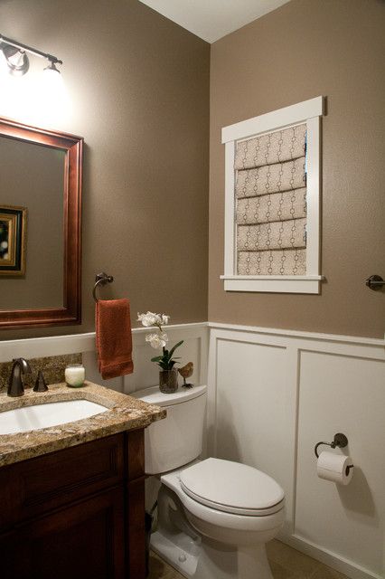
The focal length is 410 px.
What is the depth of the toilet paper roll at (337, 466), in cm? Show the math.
Endpoints: (316, 461), (352, 472)
Physical size ≈ 16.0 cm
Size in pixels = sqrt((352 - 316)^2 + (472 - 461)^2) = 38 px
Distance = focal length * physical size / size in pixels = 410 * 16.0 / 38 = 172.6 cm
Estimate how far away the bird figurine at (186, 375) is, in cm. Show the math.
Endpoints: (188, 362), (188, 388)
Physical size ≈ 12.9 cm
Size in pixels = 388 - 362 = 26 px
Distance = focal length * physical size / size in pixels = 410 * 12.9 / 26 = 203.4 cm
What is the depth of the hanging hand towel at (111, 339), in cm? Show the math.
Endpoints: (111, 299), (115, 378)
Physical size ≈ 34.5 cm
Size in pixels = sqrt((115 - 111)^2 + (378 - 299)^2) = 79 px
Distance = focal length * physical size / size in pixels = 410 * 34.5 / 79 = 179.1 cm
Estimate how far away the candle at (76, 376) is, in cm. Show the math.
Endpoints: (75, 364), (74, 388)
Physical size ≈ 9.4 cm
Size in pixels = sqrt((75 - 74)^2 + (388 - 364)^2) = 24 px
Distance = focal length * physical size / size in pixels = 410 * 9.4 / 24 = 160.6 cm
